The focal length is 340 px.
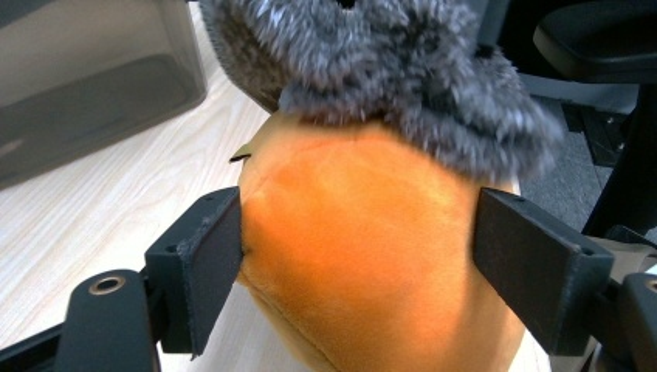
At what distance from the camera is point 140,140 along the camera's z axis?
0.889 ft

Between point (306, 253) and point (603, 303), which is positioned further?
point (306, 253)

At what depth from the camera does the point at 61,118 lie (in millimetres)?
235

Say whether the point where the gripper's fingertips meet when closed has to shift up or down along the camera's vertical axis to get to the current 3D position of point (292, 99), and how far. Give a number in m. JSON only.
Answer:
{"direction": "up", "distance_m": 0.032}

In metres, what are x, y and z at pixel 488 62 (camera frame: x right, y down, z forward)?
(0.048, -0.036, 0.099)

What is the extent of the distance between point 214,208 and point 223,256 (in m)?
0.012

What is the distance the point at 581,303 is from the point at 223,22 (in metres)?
0.113

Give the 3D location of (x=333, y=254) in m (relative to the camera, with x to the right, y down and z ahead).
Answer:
(0.002, 0.018, 0.086)

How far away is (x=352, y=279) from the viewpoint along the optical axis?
9.6cm

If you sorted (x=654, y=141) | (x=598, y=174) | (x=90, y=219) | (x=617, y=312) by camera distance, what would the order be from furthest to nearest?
(x=598, y=174) → (x=654, y=141) → (x=90, y=219) → (x=617, y=312)

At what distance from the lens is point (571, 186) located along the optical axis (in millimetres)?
1030

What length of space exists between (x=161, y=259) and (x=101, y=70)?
23.0cm

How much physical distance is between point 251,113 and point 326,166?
21.8 cm

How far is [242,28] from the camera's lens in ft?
0.319

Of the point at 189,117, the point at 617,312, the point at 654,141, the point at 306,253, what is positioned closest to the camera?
the point at 617,312

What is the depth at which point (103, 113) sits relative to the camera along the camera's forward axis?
0.822ft

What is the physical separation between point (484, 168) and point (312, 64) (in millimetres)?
55

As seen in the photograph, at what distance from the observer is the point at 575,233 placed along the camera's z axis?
0.070 m

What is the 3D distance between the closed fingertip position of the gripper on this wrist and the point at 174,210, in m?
0.159

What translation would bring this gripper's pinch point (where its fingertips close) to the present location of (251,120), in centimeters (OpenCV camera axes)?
(-7.4, -6.1, 16.9)

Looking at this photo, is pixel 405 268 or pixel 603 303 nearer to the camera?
pixel 603 303

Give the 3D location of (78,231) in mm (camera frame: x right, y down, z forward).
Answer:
(-161, 30, 215)

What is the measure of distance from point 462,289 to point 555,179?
1185mm

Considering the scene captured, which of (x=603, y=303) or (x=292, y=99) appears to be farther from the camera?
(x=292, y=99)

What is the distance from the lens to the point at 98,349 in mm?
46

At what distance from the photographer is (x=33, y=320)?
179mm

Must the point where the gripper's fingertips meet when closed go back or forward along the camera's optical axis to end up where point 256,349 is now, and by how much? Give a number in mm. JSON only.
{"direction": "forward", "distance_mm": 53}
